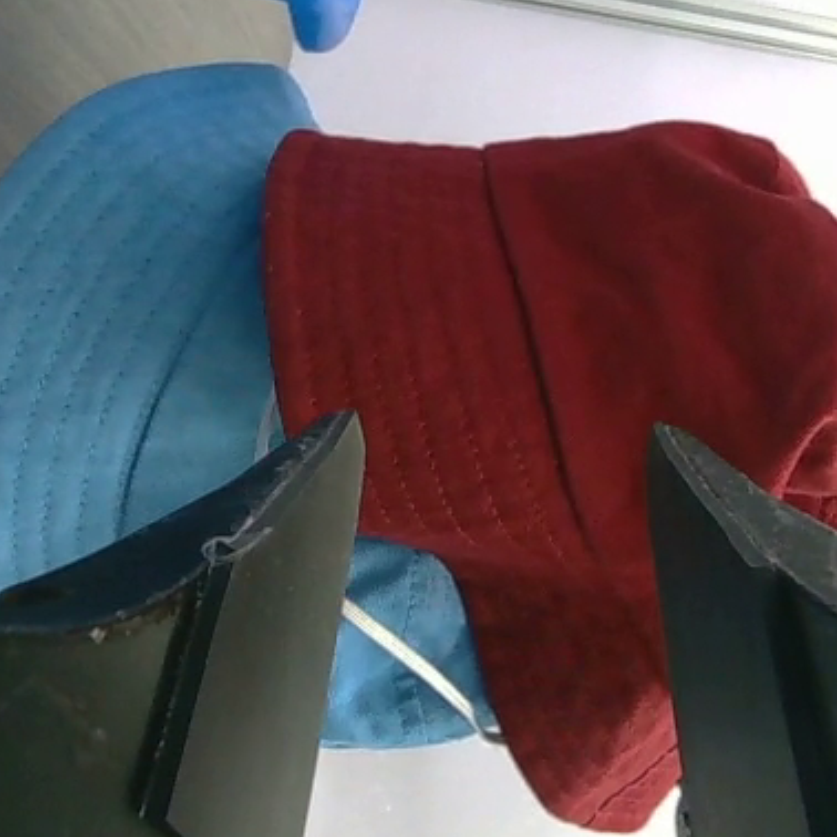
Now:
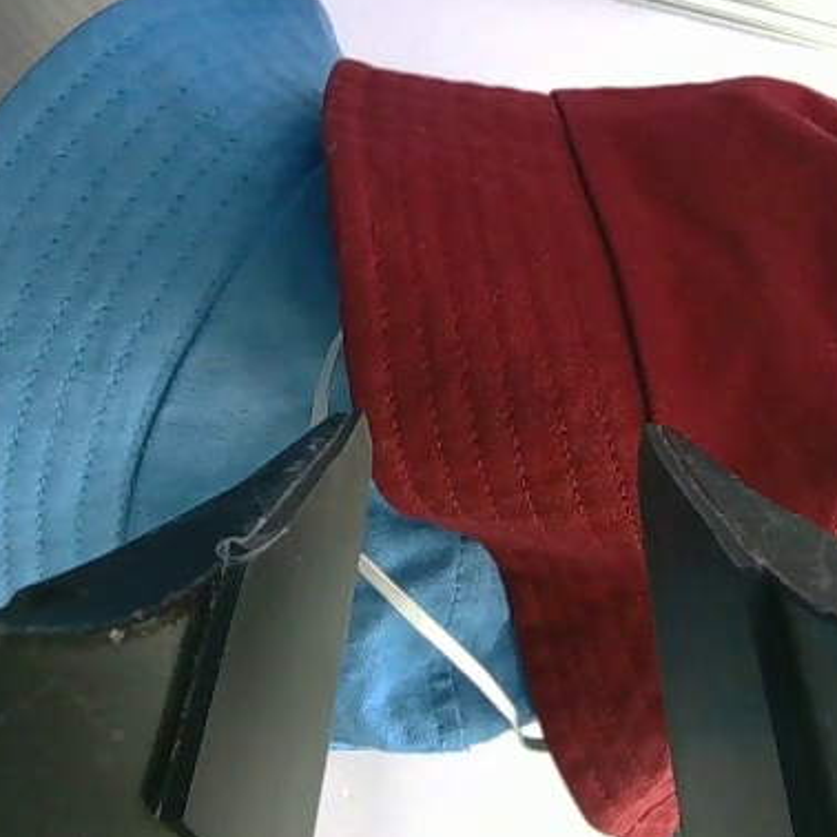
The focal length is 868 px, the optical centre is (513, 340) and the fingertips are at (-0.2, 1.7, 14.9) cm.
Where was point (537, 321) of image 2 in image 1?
[449, 357]
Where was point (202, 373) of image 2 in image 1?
[176, 410]
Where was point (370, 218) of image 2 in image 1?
[297, 275]
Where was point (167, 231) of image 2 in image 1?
[138, 289]
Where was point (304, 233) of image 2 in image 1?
[256, 286]
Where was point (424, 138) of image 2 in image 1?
[353, 200]
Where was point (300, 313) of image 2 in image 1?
[253, 356]
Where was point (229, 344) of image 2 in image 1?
[196, 385]
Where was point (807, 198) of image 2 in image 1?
[700, 233]
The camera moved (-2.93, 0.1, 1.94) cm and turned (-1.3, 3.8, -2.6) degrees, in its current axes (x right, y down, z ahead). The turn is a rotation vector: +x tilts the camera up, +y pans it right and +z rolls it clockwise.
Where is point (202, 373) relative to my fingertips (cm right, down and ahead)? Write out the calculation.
In image 1: (176, 410)
Lens distortion: small
Corrected for the turn = (176, 410) rotated by (1.3, -3.8, 2.6) degrees = (106, 375)
Parallax in x = 106 − 202 = -96 px
Pixels from centre = 106 − 513 = -407 px
Depth = (focal length × move right − pixels from centre × move ahead) ÷ parallax = (868 × (-2.93) − (-407) × 1.94) ÷ (-96) = (-2543.24 − (-789.58)) ÷ (-96) = -1753.66 ÷ (-96) = 18.3 cm
Right of the camera = (x − centre x) × depth ÷ focal length = (202 − 513) × 18.3 ÷ 868 = -6.6 cm
Down from the camera = (y − centre y) × depth ÷ focal length = (373 − 340) × 18.3 ÷ 868 = 0.7 cm
Offset = (right, down, depth) − fingertips = (-6.6, 0.7, 18.3) − (-0.2, 1.7, 14.9) = (-6.4, -1.0, 3.4) cm
Between the fingers? no
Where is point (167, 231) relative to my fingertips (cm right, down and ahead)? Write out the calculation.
In image 1: (138, 289)
Lens distortion: small
Corrected for the turn = (138, 289) rotated by (1.3, -3.8, 2.6) degrees = (70, 248)
Parallax in x = 70 − 167 = -97 px
Pixels from centre = 70 − 513 = -443 px
Depth = (focal length × move right − pixels from centre × move ahead) ÷ parallax = (868 × (-2.93) − (-443) × 1.94) ÷ (-97) = (-2543.24 − (-859.42)) ÷ (-97) = -1683.82 ÷ (-97) = 17.4 cm
Right of the camera = (x − centre x) × depth ÷ focal length = (167 − 513) × 17.4 ÷ 868 = -6.9 cm
Down from the camera = (y − centre y) × depth ÷ focal length = (231 − 340) × 17.4 ÷ 868 = -2.2 cm
Offset = (right, down, depth) − fingertips = (-6.9, -2.2, 17.4) − (-0.2, 1.7, 14.9) = (-6.7, -3.9, 2.5) cm
Between the fingers? no
